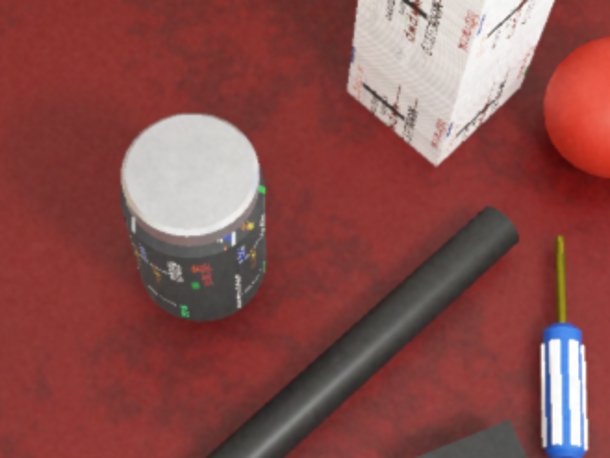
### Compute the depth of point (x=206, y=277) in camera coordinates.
50.9 centimetres

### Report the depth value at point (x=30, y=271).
57.7 centimetres

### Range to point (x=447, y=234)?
59.2 centimetres

